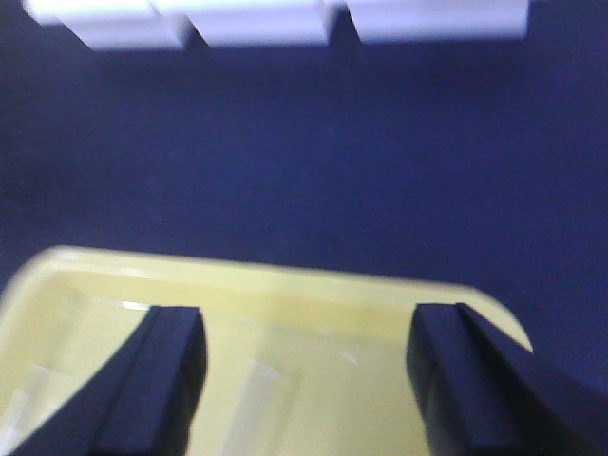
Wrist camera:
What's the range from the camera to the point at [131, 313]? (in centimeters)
31.2 cm.
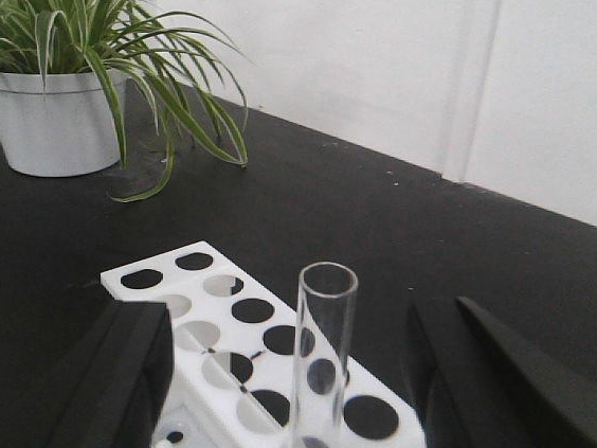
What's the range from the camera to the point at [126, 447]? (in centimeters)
8.1 cm.
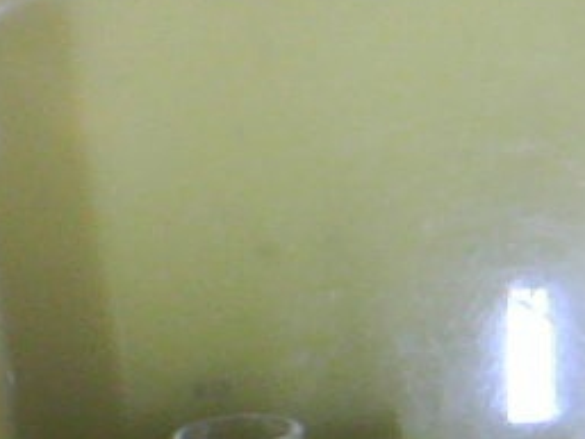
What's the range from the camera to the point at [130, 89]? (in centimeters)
13.2 cm.
